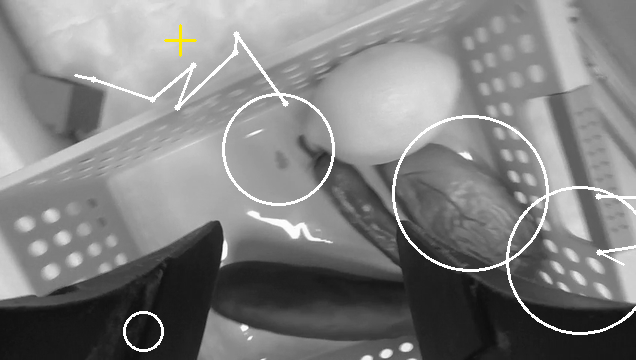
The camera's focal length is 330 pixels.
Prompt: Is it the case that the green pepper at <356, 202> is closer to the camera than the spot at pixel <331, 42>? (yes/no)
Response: No.

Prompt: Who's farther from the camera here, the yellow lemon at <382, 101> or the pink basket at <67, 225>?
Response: pink basket

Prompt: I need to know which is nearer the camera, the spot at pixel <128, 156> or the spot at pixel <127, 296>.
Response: spot at pixel <127, 296>

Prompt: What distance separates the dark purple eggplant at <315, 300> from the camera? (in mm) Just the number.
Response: 203

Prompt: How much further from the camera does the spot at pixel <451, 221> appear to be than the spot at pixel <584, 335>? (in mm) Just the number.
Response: 142

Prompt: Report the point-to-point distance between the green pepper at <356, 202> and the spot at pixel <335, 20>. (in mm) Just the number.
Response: 124

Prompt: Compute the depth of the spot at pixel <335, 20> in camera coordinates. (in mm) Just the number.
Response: 219

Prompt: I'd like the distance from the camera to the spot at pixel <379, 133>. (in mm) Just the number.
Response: 168

